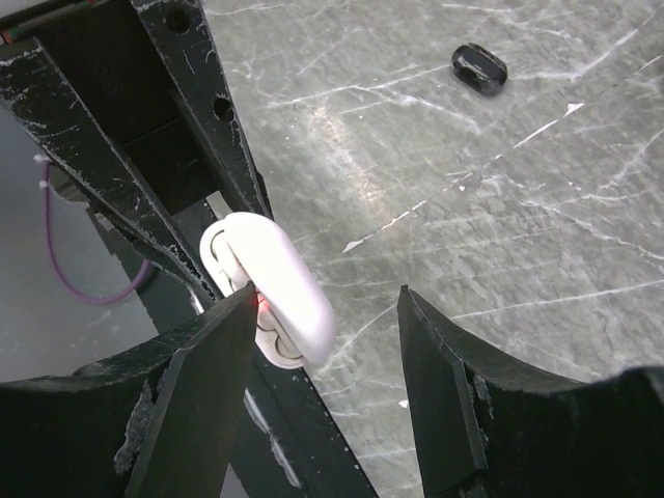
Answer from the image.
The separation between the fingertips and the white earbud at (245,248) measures 34mm.
